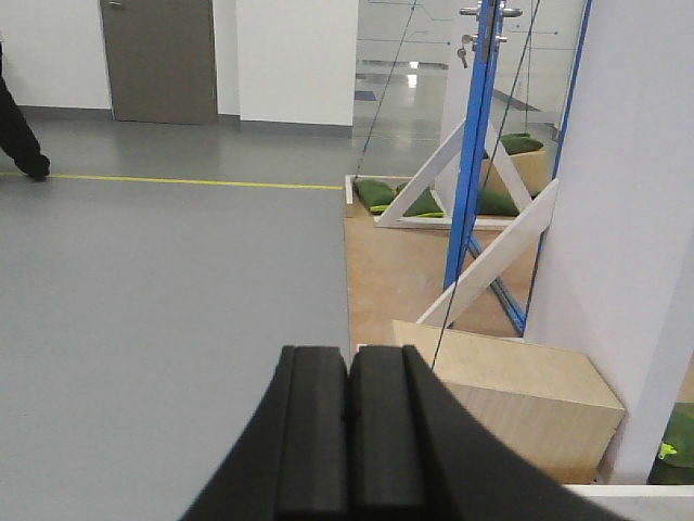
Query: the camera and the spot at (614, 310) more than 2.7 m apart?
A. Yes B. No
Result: B
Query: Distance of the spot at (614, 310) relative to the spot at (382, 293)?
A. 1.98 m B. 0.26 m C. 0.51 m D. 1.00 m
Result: D
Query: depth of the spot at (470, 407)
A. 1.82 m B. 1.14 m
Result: B
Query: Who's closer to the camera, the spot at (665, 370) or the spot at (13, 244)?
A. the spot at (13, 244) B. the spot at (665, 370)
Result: B
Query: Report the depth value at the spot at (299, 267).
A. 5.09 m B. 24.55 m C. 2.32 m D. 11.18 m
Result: C
